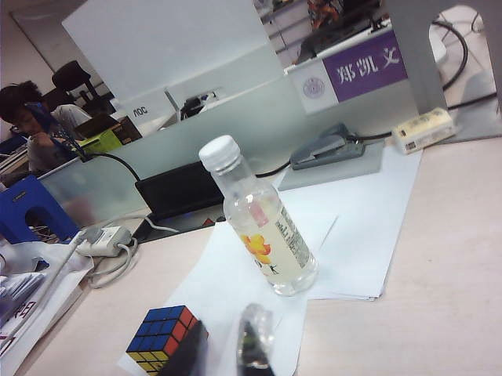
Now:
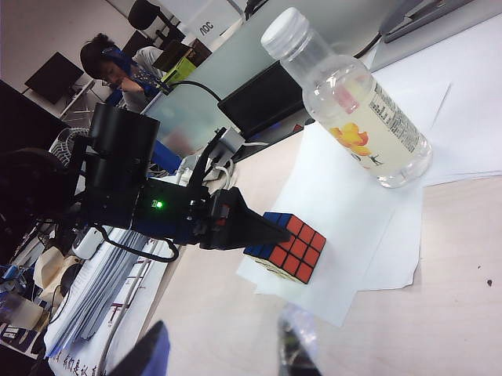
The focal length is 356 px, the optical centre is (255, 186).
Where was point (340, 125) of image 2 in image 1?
[250, 235]
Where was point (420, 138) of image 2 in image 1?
[309, 256]
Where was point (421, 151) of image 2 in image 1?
[309, 268]
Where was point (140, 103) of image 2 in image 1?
[46, 161]
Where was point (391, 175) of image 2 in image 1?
[284, 285]
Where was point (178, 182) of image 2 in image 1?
[71, 253]
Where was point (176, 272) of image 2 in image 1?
[42, 354]
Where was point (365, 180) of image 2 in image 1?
[262, 285]
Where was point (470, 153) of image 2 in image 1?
[345, 277]
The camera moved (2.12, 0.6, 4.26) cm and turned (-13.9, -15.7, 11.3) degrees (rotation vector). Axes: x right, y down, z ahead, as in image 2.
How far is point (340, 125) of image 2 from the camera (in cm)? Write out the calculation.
In image 1: (250, 235)
Lens distortion: small
Corrected for the turn = (250, 235) rotated by (13.9, 15.7, -11.3) degrees = (351, 138)
Shift in y = 138 − 125 = 13 px
Pixels from centre = 138 − 186 = -48 px
Depth = (focal length × move down − pixels from centre × move ahead) / shift = (356 × 0.6 − (-48) × 4.26) / 13 = (213.6 − (-204.48)) / 13 = 418.08 / 13 = 32.2 cm
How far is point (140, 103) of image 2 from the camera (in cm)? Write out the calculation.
In image 1: (46, 161)
Lens distortion: small
Corrected for the turn = (46, 161) rotated by (13.9, 15.7, -11.3) degrees = (148, 109)
Shift in x = 148 − 140 = 8 px, too small to triangulate
Estimated depth ≈ 200.9 cm
